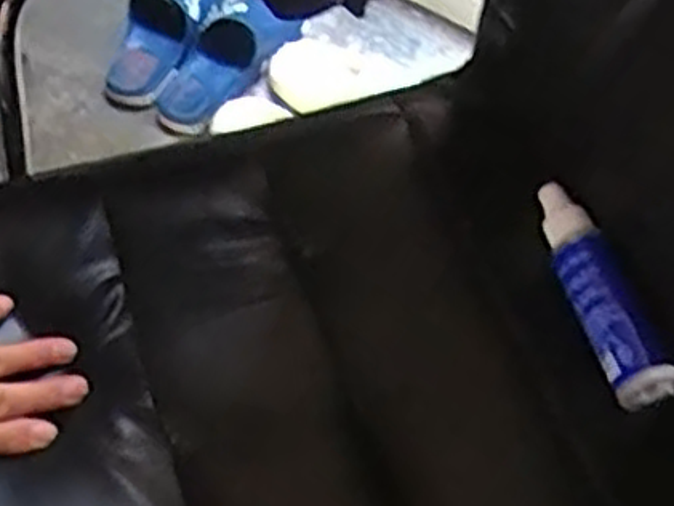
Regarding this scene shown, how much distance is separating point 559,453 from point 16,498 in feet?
0.932

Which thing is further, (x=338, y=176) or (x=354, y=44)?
(x=354, y=44)

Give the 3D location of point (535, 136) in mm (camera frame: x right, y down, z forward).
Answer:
(120, -70, 614)

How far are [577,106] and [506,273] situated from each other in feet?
0.343

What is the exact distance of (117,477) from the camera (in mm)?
515

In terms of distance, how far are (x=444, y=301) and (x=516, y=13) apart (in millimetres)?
179

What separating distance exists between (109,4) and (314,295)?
94.1cm

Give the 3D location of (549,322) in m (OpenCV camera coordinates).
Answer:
(0.121, 0.040, 0.574)

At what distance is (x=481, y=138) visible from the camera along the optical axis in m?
0.627

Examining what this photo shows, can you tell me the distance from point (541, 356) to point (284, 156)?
0.211m

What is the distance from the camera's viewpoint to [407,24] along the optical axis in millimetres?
1355

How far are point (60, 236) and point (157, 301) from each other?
0.247ft

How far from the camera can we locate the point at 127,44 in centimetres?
136.6

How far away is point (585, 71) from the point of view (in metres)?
0.576

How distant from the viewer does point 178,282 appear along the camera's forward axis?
1.929 feet

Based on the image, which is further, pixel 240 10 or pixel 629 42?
pixel 240 10

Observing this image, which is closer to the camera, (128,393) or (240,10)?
(128,393)

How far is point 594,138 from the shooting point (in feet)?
1.910

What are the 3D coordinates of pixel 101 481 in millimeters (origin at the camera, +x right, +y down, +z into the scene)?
(-123, 119, 514)

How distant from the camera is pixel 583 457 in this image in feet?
1.741

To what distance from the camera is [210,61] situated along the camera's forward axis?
4.353ft

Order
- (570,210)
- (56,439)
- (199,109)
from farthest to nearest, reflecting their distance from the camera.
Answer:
(199,109) > (570,210) > (56,439)

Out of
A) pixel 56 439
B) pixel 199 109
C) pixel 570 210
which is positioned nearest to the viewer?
pixel 56 439
